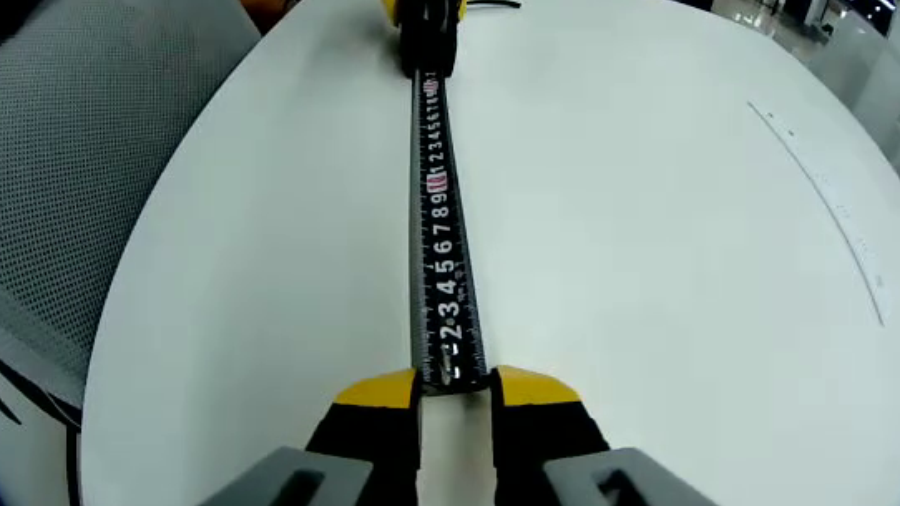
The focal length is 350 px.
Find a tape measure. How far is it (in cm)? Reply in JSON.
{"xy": [447, 337], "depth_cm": 12.3}
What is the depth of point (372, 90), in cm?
25.8
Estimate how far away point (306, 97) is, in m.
0.25
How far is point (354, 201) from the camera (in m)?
0.18
